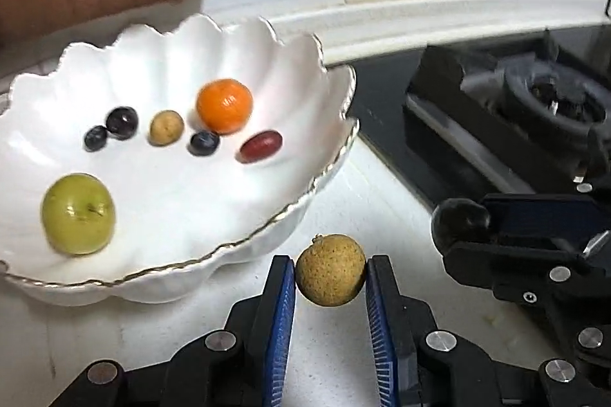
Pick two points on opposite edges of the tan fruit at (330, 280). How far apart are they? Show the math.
Actual span ≈ 2.3 cm
Endpoints: (330, 234), (330, 307)
Span in pixels = 307 − 234 = 73 px
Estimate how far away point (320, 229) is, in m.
0.25
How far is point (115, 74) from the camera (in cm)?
31.9
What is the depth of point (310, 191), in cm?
18.3
